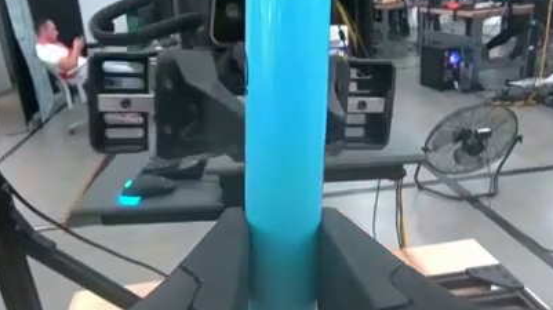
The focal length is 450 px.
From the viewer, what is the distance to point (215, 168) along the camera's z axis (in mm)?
1040

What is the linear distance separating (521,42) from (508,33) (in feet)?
0.607

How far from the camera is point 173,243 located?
245.8 centimetres

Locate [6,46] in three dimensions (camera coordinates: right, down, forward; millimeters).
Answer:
(-3321, -1340, 5138)

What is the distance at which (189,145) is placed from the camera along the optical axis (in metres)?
0.239

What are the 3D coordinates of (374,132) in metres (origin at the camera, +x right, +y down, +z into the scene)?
(0.064, -0.015, 0.304)

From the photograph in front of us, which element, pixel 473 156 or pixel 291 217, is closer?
pixel 291 217

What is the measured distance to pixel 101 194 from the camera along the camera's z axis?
1019 mm

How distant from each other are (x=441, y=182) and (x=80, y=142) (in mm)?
3349

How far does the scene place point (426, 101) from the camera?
15.642 feet

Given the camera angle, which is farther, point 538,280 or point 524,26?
point 524,26

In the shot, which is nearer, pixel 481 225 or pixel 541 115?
pixel 481 225

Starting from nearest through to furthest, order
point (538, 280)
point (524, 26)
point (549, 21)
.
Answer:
point (538, 280) < point (549, 21) < point (524, 26)

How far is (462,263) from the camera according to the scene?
814 mm

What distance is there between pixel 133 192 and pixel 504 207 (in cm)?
239.0

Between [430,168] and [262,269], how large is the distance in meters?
3.044

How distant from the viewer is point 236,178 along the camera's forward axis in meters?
0.970

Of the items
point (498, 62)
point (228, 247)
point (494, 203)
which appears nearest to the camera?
point (228, 247)

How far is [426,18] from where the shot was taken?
5.603 metres

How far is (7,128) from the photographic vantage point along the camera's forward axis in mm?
5029

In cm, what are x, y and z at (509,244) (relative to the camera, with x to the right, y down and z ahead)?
(116.8, 45.3, 236.8)

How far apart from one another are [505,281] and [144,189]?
0.731m

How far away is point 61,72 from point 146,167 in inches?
171.55
